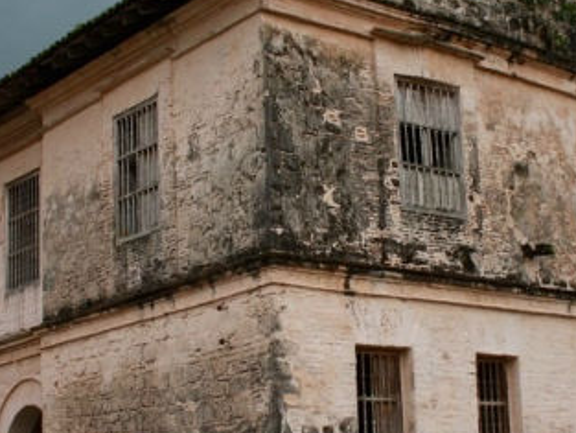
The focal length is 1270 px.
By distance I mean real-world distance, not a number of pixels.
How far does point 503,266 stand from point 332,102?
314 cm

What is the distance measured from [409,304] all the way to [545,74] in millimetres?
4421

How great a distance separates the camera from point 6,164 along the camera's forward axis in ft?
63.0

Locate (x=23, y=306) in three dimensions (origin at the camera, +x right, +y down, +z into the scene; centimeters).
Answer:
(-375, 128, 1829)

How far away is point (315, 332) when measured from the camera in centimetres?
1330

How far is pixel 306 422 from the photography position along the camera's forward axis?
42.6 feet

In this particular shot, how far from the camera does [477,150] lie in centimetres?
1554

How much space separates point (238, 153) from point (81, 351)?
402 centimetres

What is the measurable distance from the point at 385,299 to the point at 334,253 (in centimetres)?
84

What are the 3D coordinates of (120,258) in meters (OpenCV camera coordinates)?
(-2.06, 0.52, 15.82)

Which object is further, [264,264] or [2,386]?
[2,386]

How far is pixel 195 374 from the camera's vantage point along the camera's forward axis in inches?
555

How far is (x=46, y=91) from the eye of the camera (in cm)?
1763

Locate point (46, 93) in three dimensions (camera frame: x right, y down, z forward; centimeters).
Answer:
(-330, -169, 1764)

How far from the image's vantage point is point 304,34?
1409 cm

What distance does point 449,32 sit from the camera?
15414mm

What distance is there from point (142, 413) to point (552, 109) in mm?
6724

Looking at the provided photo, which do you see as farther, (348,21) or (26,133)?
(26,133)

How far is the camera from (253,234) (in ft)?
44.3

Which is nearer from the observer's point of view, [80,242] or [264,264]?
[264,264]

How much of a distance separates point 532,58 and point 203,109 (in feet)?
15.5
